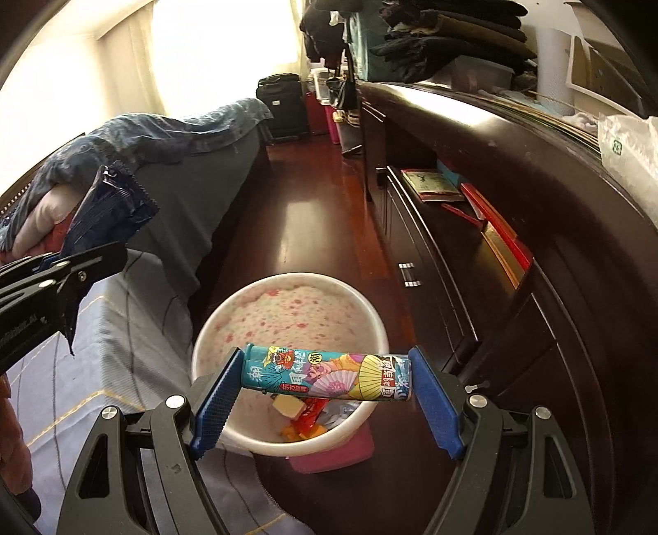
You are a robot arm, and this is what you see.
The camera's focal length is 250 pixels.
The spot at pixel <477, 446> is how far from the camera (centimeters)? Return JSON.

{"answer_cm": 4.8}

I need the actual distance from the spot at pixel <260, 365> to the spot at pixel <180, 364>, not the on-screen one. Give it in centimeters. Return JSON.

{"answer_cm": 38.5}

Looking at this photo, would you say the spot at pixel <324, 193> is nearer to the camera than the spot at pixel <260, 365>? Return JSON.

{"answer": false}

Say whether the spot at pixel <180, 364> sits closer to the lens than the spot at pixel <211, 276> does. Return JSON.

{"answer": true}

